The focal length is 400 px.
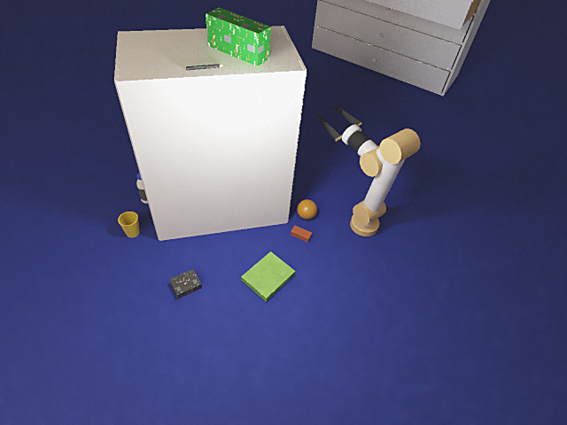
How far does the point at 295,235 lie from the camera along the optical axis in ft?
5.119

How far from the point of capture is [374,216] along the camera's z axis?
1.512 meters

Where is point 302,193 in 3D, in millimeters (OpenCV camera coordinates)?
(83, -83, 1725)

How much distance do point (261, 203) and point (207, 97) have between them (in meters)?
0.494

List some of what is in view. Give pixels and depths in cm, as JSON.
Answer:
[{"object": "box", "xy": [267, 276], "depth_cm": 140.6}, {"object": "block", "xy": [301, 234], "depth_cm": 154.9}]

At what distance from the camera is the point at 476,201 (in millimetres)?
1768

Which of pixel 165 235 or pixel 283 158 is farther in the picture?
pixel 165 235

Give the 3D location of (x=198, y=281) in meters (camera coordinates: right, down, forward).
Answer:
(-0.294, 0.238, 1.371)

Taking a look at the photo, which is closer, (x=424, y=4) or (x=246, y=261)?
(x=246, y=261)

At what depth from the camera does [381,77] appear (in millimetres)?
2423

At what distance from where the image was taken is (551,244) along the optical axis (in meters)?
1.631

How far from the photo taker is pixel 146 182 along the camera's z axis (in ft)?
4.188

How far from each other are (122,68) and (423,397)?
50.18 inches

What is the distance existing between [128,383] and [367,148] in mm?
1065

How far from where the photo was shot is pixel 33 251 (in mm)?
1436

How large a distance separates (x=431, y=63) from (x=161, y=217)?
5.741 feet

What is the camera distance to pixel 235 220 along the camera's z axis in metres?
1.518

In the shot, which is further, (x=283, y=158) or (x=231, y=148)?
(x=283, y=158)
